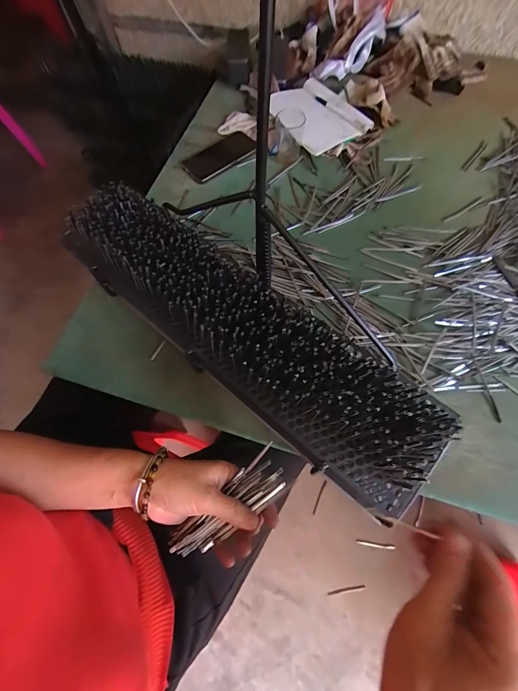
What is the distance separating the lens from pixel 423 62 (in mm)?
699

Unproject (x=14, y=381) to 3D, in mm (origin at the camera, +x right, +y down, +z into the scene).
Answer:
(-1080, 160, 1344)

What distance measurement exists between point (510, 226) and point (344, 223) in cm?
30.1

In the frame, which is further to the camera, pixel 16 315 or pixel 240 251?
pixel 16 315

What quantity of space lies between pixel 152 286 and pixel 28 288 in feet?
4.15

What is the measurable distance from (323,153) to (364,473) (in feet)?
2.06

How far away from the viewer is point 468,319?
1.601ft

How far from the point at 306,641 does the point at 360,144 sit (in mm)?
1235

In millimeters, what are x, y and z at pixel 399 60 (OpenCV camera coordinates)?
(334, -679, 725)

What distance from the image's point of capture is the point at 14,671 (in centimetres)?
17.8

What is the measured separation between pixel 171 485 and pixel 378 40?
42.50 inches

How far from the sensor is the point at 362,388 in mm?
329

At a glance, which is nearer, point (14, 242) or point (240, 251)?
point (240, 251)

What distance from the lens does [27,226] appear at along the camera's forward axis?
1.35m

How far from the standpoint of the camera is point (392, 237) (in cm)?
56.1

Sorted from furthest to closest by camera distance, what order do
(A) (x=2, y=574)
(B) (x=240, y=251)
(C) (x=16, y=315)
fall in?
(C) (x=16, y=315), (B) (x=240, y=251), (A) (x=2, y=574)

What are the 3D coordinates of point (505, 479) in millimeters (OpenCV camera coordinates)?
(323, 175, 398)

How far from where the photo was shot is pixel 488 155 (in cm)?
63.6

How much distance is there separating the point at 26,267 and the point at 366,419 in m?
1.57

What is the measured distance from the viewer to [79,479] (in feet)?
0.96

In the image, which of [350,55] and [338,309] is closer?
[338,309]

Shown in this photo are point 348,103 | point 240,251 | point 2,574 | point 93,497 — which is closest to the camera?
point 2,574

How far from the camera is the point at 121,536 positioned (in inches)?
13.88
